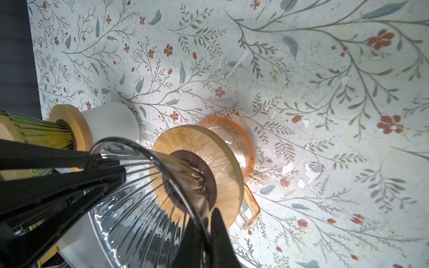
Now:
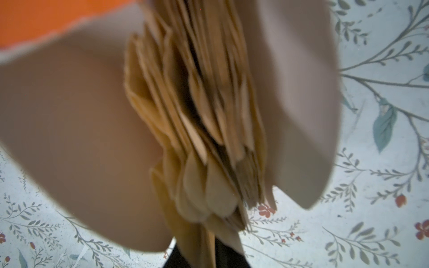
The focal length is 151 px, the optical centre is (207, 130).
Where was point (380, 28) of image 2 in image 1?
out of view
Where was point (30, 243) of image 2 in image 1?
[193, 54]
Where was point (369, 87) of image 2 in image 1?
out of view
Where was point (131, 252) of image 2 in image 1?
[299, 53]
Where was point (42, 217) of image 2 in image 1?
[210, 24]
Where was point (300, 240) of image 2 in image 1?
out of view
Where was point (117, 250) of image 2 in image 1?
[282, 52]
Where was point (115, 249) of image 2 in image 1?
[280, 51]
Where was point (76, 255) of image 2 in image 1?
[235, 62]
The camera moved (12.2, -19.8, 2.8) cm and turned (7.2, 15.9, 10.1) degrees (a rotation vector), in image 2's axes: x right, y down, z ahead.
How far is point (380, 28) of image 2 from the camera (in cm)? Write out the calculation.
In image 1: out of view, so can't triangulate
Depth ~ 11.1 cm
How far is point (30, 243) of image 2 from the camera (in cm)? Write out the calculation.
In image 1: (193, 54)
Lens distortion: small, but non-square pixels can throw off triangulation
Depth ~ 18.6 cm
